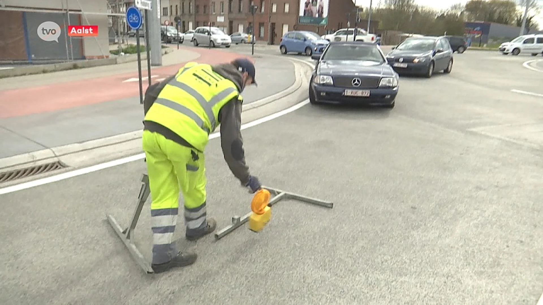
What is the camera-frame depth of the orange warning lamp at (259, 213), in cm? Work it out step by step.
Edge pixels: (264, 188), (257, 232)
True span parallel to the image plane: about 33.9 cm
Apparent span = sqrt((264 - 257)^2 + (232 - 188)^2) = 45 px
Focal length: about 420 px
Depth = focal length * true span / apparent span = 420 * 33.9 / 45 = 316.4 cm
